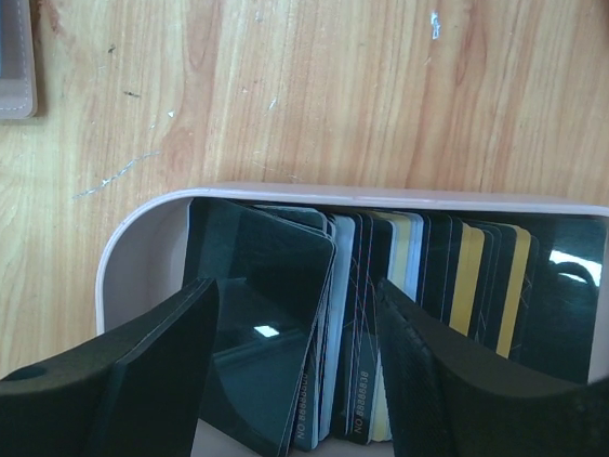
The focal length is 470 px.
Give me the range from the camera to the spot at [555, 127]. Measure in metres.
approximately 0.171 m
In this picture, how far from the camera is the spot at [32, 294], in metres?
approximately 0.202 m
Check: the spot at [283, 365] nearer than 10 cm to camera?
no
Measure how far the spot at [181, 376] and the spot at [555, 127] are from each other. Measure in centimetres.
approximately 15.5 cm
